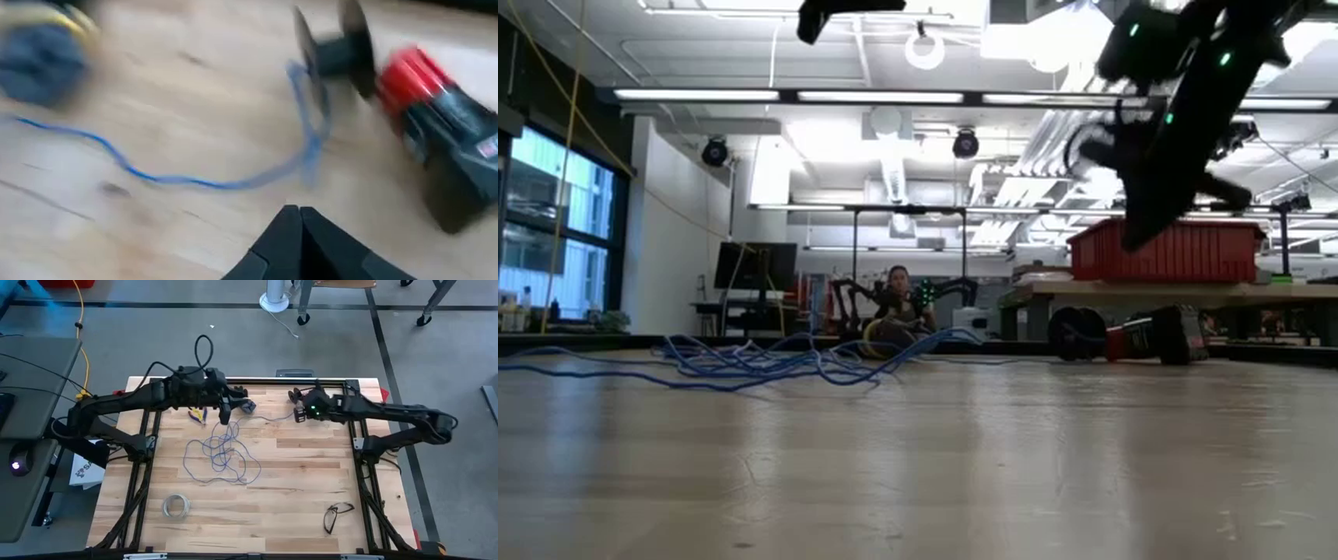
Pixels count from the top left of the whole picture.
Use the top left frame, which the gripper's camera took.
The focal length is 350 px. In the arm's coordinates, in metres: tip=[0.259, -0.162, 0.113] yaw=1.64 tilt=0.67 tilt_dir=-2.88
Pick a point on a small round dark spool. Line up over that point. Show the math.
Small round dark spool: at (331, 51)
Spot straight below the gripper: (313, 244)
Gap right in the image: about 0.017 m
Gap up in the image: about 0.111 m
Image right, in the arm's axes = (cos(yaw), sin(yaw)) = (cos(1.64), sin(1.64)) = (-0.069, 0.998)
Image up, in the arm's axes = (-sin(yaw), cos(yaw)) = (-0.998, -0.069)
Move = gap right * image right + gap up * image up = 0.017 * (-0.069, 0.998) + 0.111 * (-0.998, -0.069) = (-0.112, 0.009) m
Target = tip + move = (0.259, -0.162) + (-0.112, 0.009) = (0.147, -0.153) m
Distance to move = sqrt((-0.112)^2 + 0.009^2) = 0.112 m
Lined up already (within 0.02 m)? 0.112 >= 0.02, so no
